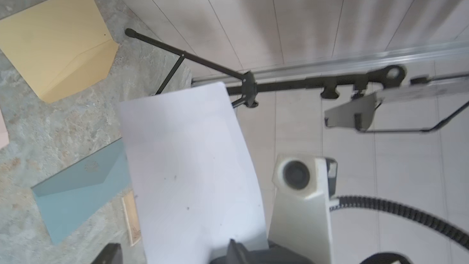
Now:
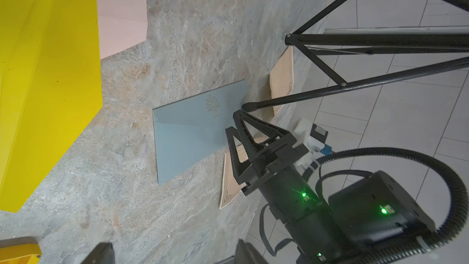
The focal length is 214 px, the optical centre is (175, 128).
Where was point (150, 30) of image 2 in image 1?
[13, 134]
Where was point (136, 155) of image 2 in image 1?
[22, 229]
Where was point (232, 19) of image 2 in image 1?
[93, 101]
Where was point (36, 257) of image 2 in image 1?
out of view
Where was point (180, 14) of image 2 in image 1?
[40, 114]
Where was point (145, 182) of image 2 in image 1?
[38, 248]
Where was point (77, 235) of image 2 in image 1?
out of view
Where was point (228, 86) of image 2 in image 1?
[106, 148]
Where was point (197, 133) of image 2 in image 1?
[84, 192]
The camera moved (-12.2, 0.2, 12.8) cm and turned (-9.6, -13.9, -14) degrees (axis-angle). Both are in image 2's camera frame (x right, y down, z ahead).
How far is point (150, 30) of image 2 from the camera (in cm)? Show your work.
Same point in image 1: (13, 134)
Lens distortion: small, but non-square pixels can throw off triangulation
Depth ≈ 23.6 cm
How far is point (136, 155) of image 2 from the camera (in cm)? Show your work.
Same point in image 1: (22, 229)
Lens distortion: small, but non-square pixels can throw off triangulation
Depth ≈ 27.0 cm
